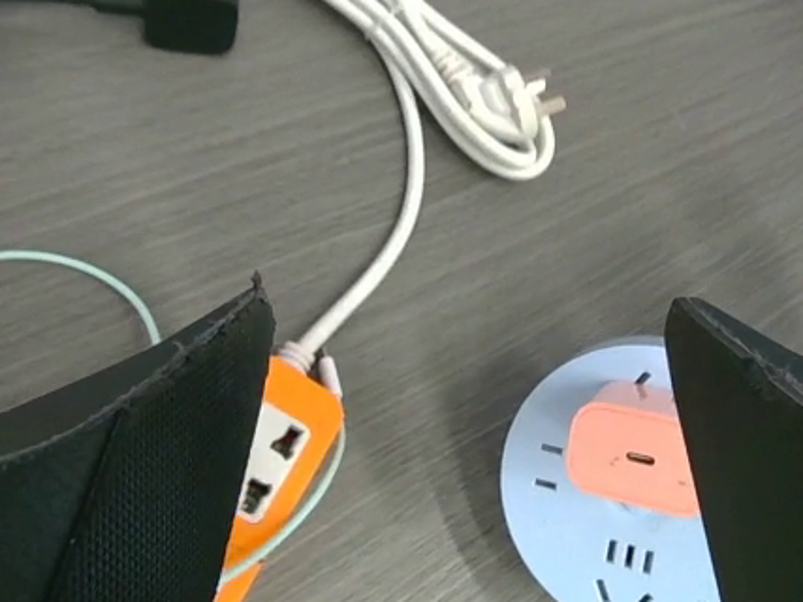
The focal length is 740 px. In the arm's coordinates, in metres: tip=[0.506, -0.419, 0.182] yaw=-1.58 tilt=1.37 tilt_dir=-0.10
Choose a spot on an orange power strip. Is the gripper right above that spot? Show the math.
Orange power strip: pixel (299, 422)
Where the gripper would land: (328, 425)
Error right in the picture ≈ -0.010 m
Error up in the picture ≈ 0.001 m
Picture right, in the arm's axes = (cos(yaw), sin(yaw)) = (cos(-1.58), sin(-1.58)) = (-0.009, -1.000)
Picture up, in the arm's axes = (-sin(yaw), cos(yaw)) = (1.000, -0.009)
Move = error right × picture right + error up × picture up = -0.010 × (-0.009, -1.000) + 0.001 × (1.000, -0.009) = (0.001, 0.010) m
Target = tip + move = (0.506, -0.419) + (0.001, 0.010) = (0.507, -0.409) m
Length of the move = √(0.001² + 0.010²) = 0.010 m
Lined up (within 0.02 m)? 0.010 < 0.02, so yes
